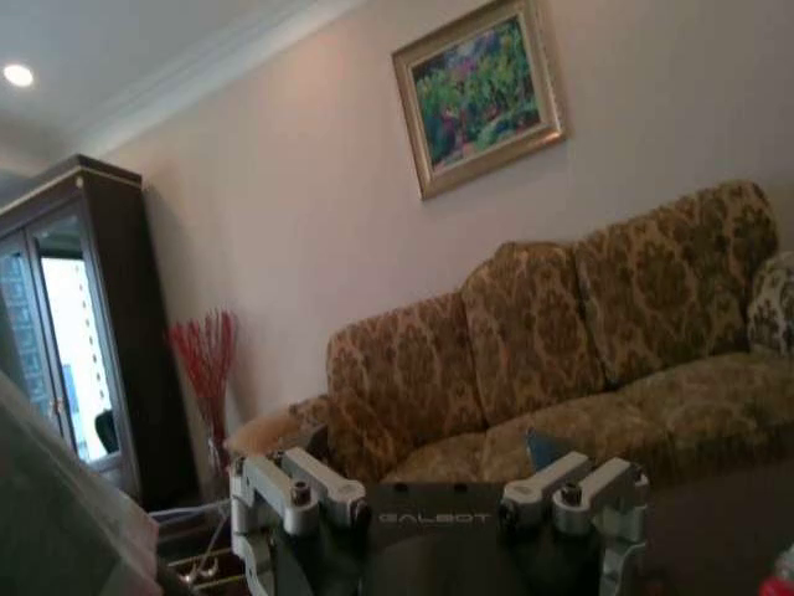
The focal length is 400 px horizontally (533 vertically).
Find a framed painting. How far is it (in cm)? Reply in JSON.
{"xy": [478, 93], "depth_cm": 215.2}
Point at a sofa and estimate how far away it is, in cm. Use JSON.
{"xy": [560, 349], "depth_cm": 174.0}
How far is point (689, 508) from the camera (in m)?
0.680
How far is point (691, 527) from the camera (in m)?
0.637
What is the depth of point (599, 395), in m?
1.606
